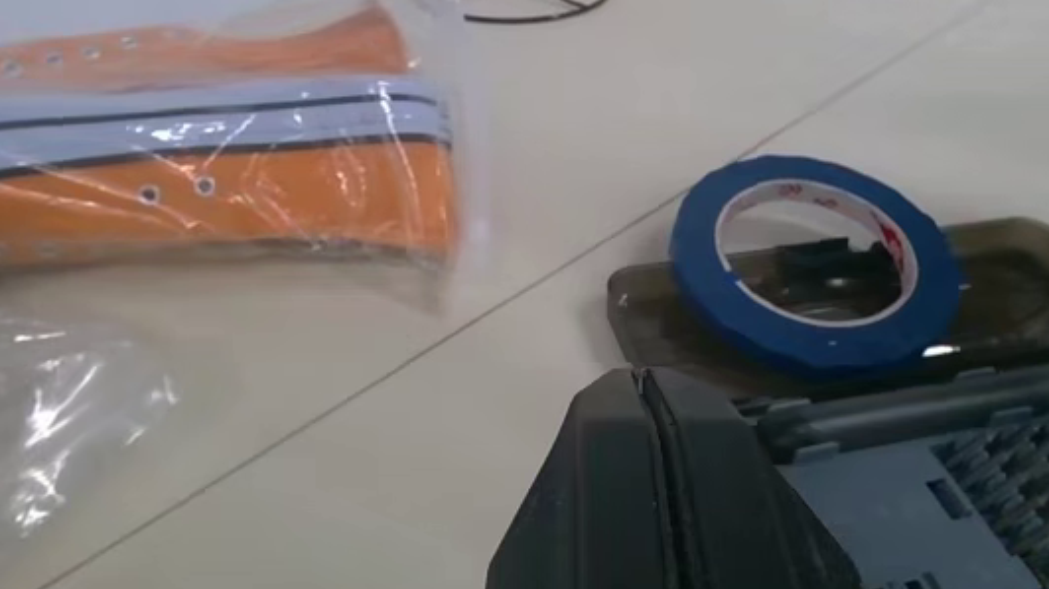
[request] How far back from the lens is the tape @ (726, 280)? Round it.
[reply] I'd say 0.29 metres.
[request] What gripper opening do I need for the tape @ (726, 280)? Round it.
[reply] Looks like 0.11 metres.
